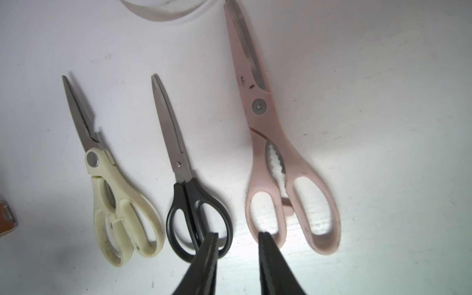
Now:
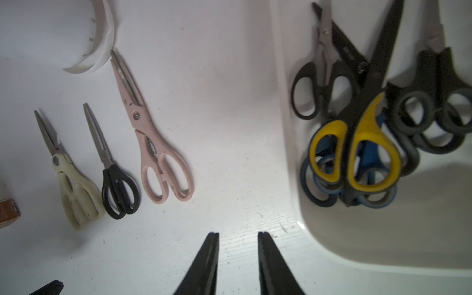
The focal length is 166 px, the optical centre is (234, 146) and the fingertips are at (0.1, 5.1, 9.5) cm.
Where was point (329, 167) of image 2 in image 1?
out of view
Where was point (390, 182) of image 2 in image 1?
out of view
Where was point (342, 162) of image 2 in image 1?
out of view
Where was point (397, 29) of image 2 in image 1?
out of view
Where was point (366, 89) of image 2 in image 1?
out of view
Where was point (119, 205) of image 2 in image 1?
[198, 243]
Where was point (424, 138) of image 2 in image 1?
out of view
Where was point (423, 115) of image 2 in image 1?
out of view
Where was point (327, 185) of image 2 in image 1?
out of view
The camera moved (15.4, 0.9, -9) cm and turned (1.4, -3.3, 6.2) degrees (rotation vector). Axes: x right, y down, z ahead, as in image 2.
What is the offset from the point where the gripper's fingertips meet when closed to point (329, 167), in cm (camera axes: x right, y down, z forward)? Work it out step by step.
Match in image 1: out of view, so can't triangulate
Depth by eye ≈ 16.1 cm
Right of the camera = (x - centre x) · depth / focal length = (329 - 234) · 16.1 / 166 = 9.2 cm
Down from the camera = (y - centre y) · depth / focal length = (167 - 146) · 16.1 / 166 = 2.0 cm
From the fingertips = (right, down, depth) - fingertips = (9.2, 2.0, 16.1) - (0.1, 5.1, 9.5) = (9.1, -3.1, 6.6) cm
Between the fingers? no
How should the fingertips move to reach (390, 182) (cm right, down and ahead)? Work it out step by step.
Match in image 1: out of view, so can't triangulate
Depth by eye ≈ 13.0 cm
Right of the camera ≈ 12.3 cm
Down from the camera ≈ 2.6 cm
From the fingertips = (right, down, depth) - fingertips = (12.3, 2.6, 13.0) - (0.1, 5.1, 9.5) = (12.2, -2.5, 3.5) cm
Between the fingers? no
